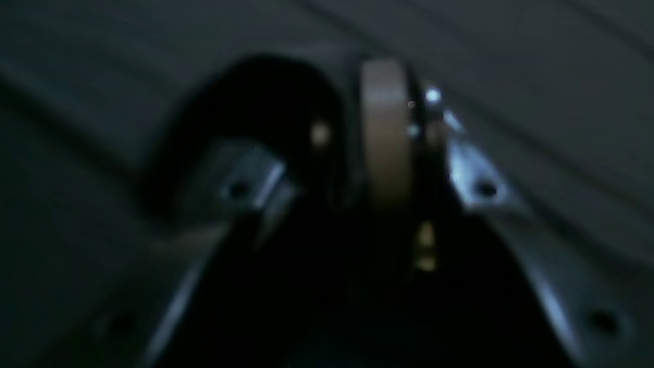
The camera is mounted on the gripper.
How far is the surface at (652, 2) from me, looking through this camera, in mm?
361 mm
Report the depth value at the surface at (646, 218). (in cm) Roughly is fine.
29 cm
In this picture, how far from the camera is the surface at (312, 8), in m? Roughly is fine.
0.30 m
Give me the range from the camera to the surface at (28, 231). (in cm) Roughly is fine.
23 cm
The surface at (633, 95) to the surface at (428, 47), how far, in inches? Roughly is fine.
5 in
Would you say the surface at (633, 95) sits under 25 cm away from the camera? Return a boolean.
false
